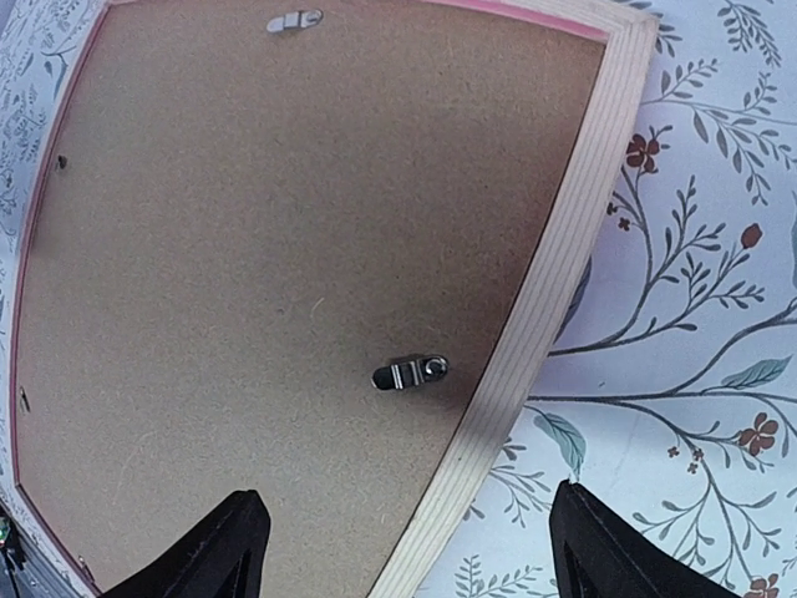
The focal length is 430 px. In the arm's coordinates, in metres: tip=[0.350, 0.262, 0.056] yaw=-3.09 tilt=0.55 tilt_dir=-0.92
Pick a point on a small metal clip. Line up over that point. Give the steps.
Small metal clip: at (407, 373)
Spot straight below the gripper: (445, 457)
Gap right in the image ~ -0.012 m
Gap up in the image ~ 0.029 m
Image right, in the arm's axes = (cos(yaw), sin(yaw)) = (cos(-3.09), sin(-3.09)) = (-0.999, -0.052)
Image up, in the arm's axes = (-sin(yaw), cos(yaw)) = (0.052, -0.999)
Move = gap right * image right + gap up * image up = -0.012 * (-0.999, -0.052) + 0.029 * (0.052, -0.999) = (0.013, -0.028) m
Target = tip + move = (0.350, 0.262) + (0.013, -0.028) = (0.363, 0.234) m
Length of the move = sqrt(0.013**2 + (-0.028)**2) = 0.031 m
Lined up already (within 0.02 m)? 0.031 >= 0.02, so no
